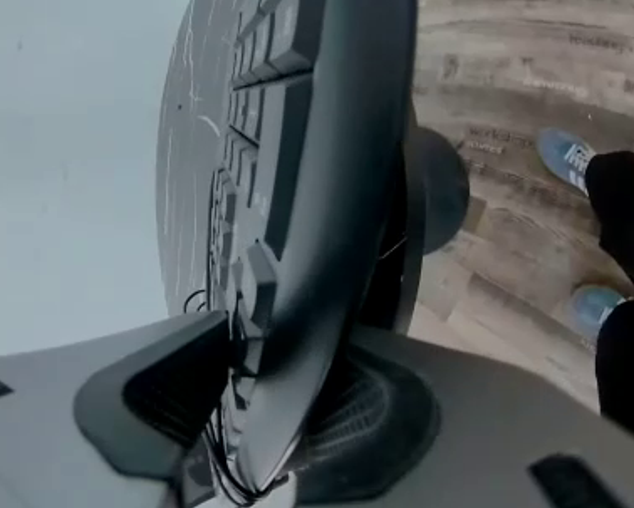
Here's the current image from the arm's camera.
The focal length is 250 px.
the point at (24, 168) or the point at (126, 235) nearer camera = The point at (24, 168)
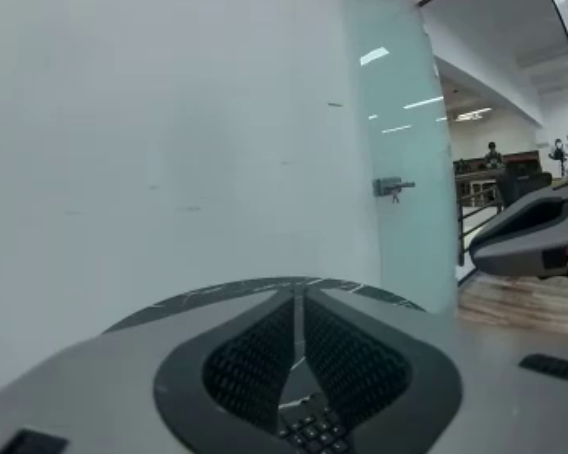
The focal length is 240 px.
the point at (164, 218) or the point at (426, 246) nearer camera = The point at (164, 218)
